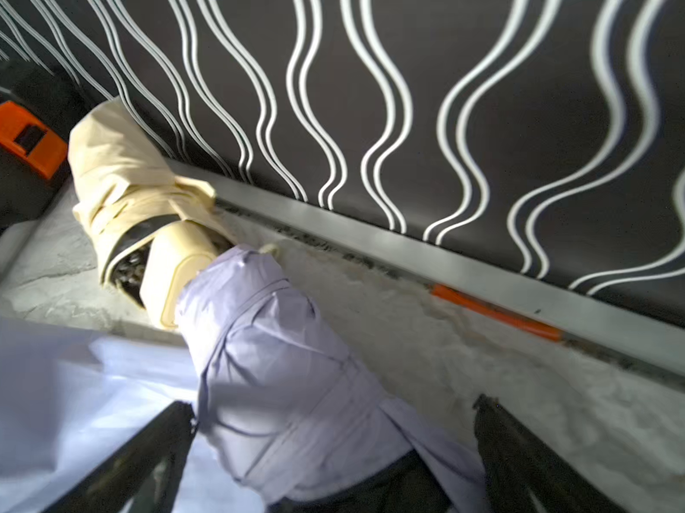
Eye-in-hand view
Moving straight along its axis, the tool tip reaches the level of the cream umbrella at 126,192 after 0.098 m.
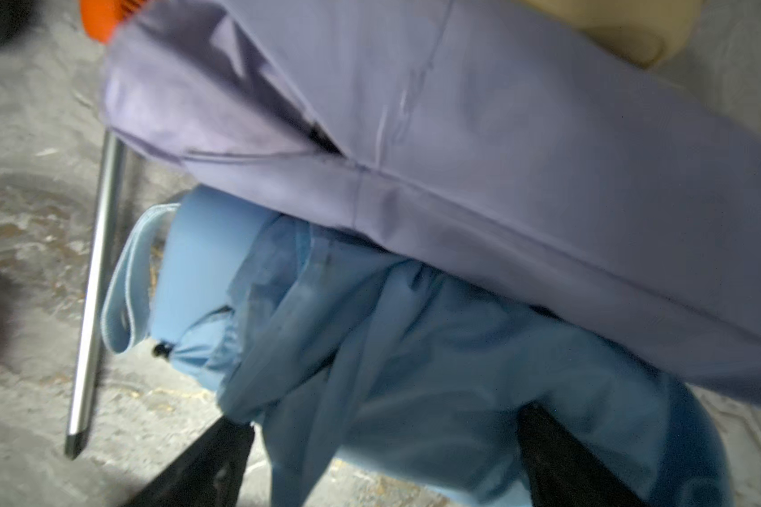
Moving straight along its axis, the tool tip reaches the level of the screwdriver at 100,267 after 0.030 m.
